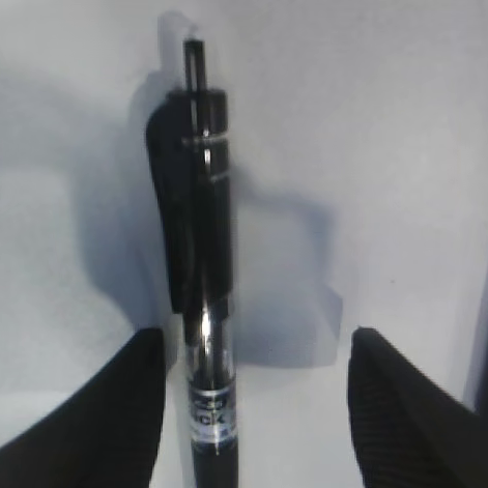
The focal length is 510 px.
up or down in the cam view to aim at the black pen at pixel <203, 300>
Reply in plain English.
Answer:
For the jaws to point directly at the black pen at pixel <203, 300>, the camera frame direction is up.
